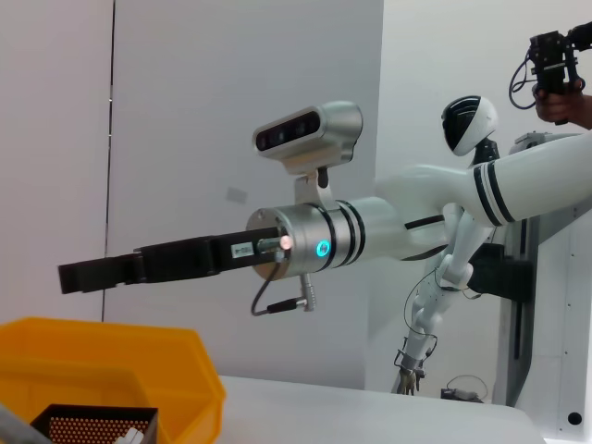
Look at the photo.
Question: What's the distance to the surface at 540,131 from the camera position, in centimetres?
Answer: About 213.7 centimetres from the camera.

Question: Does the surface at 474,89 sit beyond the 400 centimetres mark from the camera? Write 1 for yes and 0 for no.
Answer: 0

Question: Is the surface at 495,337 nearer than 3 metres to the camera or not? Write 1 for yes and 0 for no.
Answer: 1

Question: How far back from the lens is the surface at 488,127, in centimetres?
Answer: Its depth is about 199.3 centimetres.

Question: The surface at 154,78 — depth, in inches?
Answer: That's 33.1 inches.

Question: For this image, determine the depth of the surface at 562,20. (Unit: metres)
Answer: I'd say 2.141 metres.

